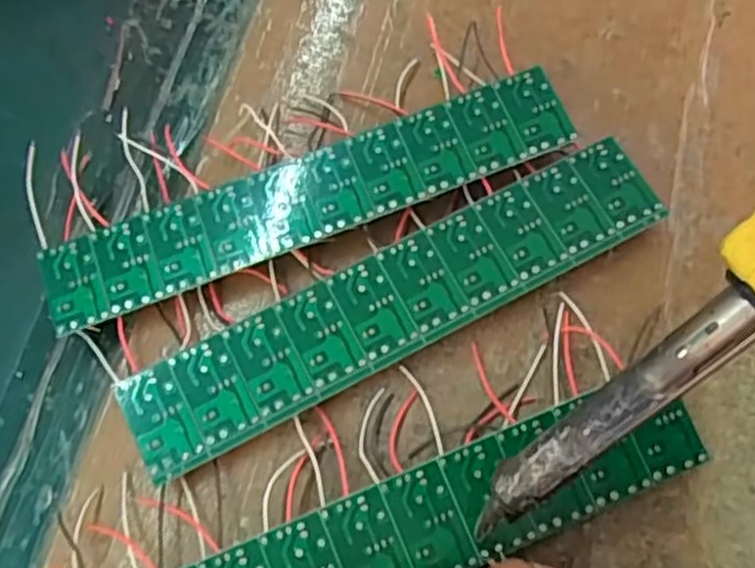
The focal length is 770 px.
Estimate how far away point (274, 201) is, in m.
0.283
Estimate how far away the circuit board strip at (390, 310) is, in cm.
27.9
